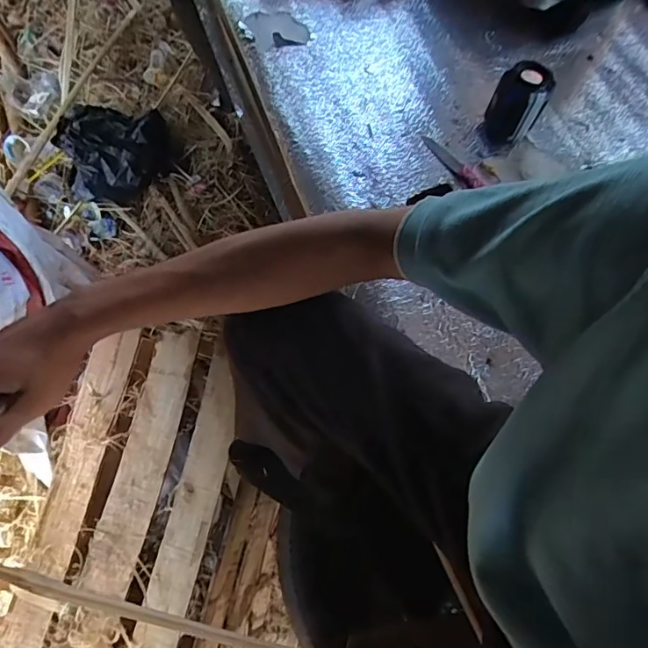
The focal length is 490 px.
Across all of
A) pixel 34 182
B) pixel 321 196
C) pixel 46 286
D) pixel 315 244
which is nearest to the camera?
pixel 315 244

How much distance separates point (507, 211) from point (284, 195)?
0.567 meters

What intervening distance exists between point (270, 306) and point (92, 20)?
5.445ft

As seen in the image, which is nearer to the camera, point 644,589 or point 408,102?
point 644,589

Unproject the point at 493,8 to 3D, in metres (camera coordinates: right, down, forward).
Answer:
(0.324, -0.602, 0.942)

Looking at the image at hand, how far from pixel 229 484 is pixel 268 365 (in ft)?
2.585

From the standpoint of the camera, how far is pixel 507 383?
2.158 ft

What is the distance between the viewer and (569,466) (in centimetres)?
32.4

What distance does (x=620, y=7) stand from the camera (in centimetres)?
94.6

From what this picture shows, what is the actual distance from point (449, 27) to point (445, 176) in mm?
354

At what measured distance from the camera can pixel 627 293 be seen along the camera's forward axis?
229 mm

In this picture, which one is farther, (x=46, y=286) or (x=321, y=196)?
(x=46, y=286)

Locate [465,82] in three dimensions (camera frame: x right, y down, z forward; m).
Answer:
(0.249, -0.423, 0.868)

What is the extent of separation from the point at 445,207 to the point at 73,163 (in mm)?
1395

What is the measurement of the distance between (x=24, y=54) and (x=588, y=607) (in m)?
2.004

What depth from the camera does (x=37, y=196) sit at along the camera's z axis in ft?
4.671

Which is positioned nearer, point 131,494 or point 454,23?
point 131,494

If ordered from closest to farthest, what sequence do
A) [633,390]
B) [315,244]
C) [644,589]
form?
[633,390], [644,589], [315,244]

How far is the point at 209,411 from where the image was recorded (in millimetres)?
866

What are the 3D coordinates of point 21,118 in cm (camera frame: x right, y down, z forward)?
(-95.2, -64.8, 155.6)

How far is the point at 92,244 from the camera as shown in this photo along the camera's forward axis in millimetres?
1419

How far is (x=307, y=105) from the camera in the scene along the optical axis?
85.9cm

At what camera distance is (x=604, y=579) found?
0.319 meters
